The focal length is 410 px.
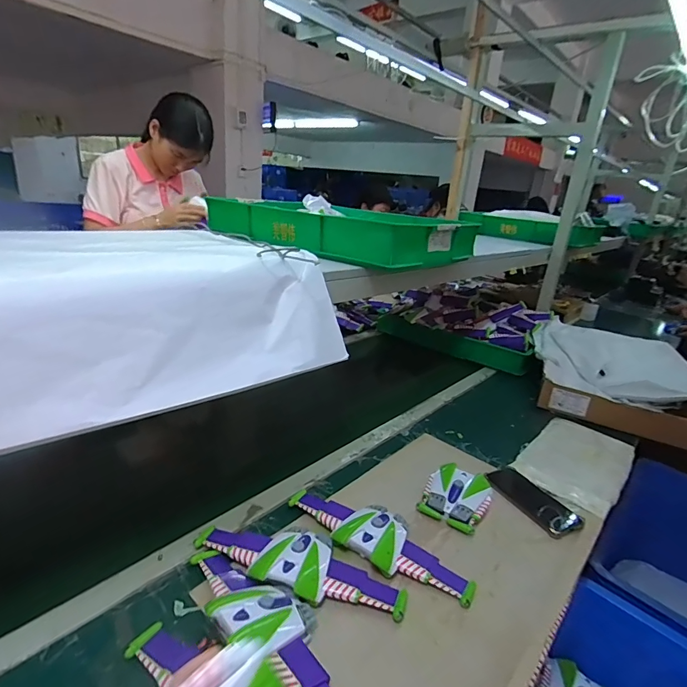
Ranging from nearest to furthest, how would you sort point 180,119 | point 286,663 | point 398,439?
point 286,663, point 398,439, point 180,119

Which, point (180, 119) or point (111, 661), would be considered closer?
point (111, 661)

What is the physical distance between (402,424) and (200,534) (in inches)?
19.64

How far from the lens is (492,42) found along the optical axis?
57.67 inches

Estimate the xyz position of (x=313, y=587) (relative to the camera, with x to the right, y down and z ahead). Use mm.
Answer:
(-37, 298, 505)

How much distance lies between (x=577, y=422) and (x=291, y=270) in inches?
32.87

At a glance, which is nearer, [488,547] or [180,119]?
[488,547]

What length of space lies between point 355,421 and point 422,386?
0.348m

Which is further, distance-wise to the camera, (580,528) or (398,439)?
(398,439)

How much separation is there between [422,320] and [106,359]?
3.653ft

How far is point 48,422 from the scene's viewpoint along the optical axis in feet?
1.247

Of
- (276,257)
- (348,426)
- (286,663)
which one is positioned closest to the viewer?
(286,663)

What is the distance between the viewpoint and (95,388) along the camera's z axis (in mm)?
407

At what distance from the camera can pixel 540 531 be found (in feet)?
2.193

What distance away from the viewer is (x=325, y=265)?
2.587 ft

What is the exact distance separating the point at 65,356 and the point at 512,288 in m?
2.052

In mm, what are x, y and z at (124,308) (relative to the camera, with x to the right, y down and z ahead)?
(-221, -36, 418)

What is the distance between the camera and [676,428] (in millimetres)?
906

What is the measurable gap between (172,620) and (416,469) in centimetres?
48.1

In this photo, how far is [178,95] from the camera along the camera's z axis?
1.139 m

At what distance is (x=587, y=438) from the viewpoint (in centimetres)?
94.9

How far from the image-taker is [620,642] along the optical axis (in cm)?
62.5

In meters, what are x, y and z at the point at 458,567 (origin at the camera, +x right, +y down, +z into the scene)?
(0.161, 0.314, 0.579)
